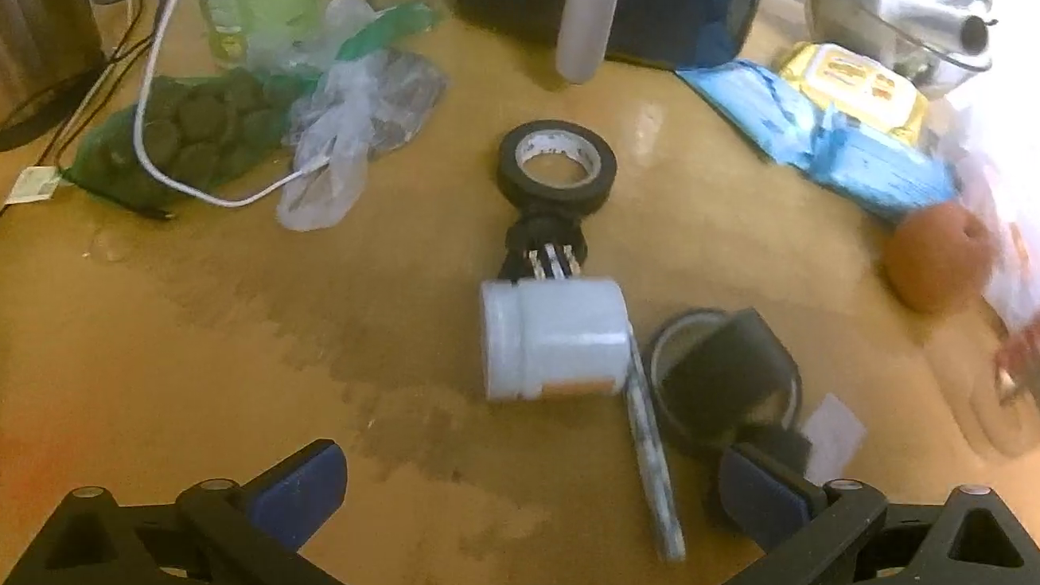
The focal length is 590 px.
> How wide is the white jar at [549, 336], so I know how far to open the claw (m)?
around 0.063 m
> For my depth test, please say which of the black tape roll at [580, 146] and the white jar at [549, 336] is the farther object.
the black tape roll
